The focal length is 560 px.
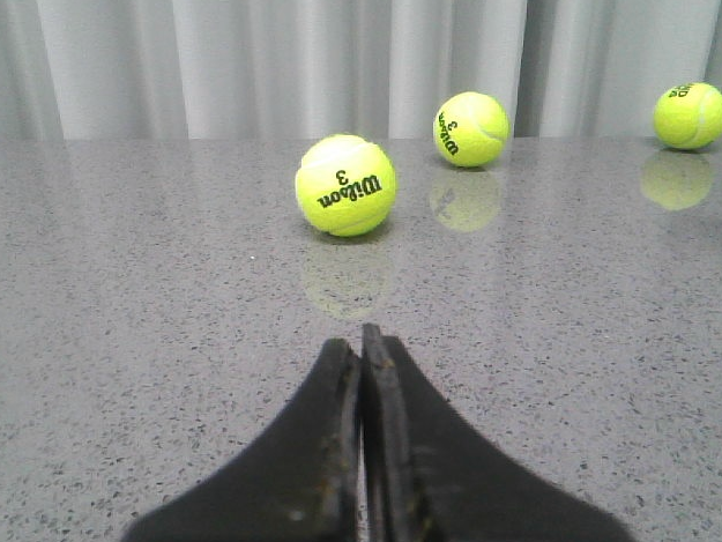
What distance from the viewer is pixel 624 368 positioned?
25.4 centimetres

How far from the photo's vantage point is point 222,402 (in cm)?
23.7

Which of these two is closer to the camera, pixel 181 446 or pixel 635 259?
pixel 181 446

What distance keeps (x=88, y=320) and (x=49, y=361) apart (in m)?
0.04

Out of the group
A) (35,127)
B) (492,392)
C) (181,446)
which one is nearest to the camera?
(181,446)

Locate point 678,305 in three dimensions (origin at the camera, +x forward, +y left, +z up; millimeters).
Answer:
(301, -166, -18)

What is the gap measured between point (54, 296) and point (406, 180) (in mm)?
295

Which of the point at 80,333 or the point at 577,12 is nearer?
the point at 80,333

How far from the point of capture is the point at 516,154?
577 mm

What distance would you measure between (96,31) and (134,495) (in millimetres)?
560

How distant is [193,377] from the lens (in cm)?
25.4

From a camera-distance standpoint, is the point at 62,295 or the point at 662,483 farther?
the point at 62,295

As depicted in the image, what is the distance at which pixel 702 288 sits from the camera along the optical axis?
317 mm

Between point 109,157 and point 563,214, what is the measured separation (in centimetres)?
45.2

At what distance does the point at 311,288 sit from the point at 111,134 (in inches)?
17.75

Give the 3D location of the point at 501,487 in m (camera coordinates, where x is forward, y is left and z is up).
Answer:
(0.068, -0.016, -0.025)

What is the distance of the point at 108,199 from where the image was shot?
0.47 m

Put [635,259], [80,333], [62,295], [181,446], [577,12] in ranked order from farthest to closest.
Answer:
1. [577,12]
2. [635,259]
3. [62,295]
4. [80,333]
5. [181,446]

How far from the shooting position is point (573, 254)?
0.36 m

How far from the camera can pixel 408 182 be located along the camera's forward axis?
1.640 feet

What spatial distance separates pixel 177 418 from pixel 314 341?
74 mm

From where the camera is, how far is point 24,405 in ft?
0.78

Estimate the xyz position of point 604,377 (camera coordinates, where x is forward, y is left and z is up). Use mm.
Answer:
(249, -105, -46)
